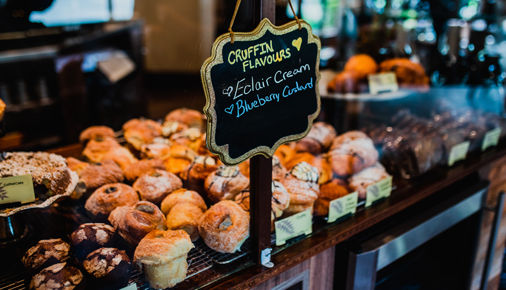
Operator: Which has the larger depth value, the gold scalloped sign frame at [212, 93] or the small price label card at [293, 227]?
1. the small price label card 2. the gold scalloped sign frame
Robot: 1.
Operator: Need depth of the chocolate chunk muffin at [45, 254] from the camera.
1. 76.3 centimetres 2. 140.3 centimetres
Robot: 1.
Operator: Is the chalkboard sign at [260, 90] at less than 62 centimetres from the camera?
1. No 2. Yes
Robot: 1.
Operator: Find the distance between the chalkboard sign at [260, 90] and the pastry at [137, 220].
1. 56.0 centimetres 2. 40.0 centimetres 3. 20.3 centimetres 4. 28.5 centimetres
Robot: 4.
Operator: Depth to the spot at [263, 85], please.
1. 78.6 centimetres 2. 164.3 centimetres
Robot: 1.
